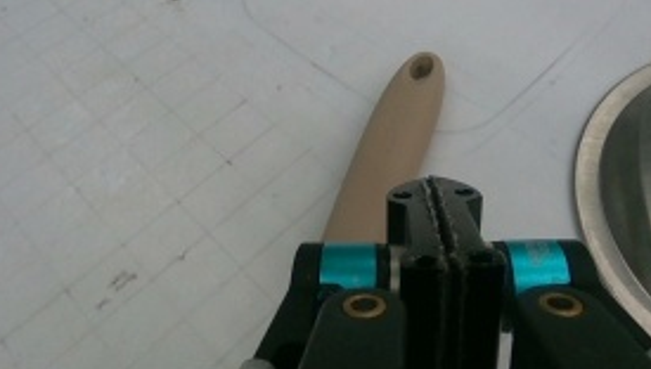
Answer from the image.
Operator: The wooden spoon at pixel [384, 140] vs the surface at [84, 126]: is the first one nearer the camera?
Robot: yes
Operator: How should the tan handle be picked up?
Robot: Open the jaws and grip across its narrow width.
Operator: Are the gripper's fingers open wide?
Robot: No, they're closed together.
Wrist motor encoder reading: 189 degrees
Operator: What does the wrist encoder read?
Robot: The wrist encoder reads 189 degrees.
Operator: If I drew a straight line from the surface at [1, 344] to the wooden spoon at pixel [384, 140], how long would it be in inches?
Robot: Roughly 5.6 inches.
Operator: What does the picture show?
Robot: A black gripper with teal parts is above a pale surface with faint grid lines, near a tan handle with a hole in its end and a round metal-rimmed object at the right.
